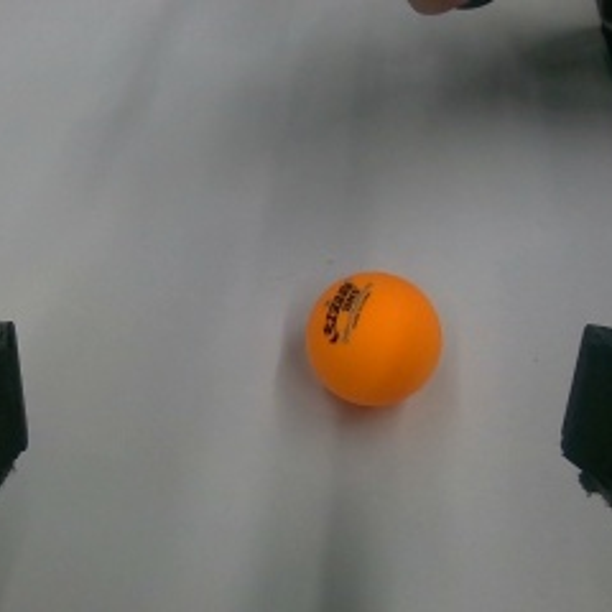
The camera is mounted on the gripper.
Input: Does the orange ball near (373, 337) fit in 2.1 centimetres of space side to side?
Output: no
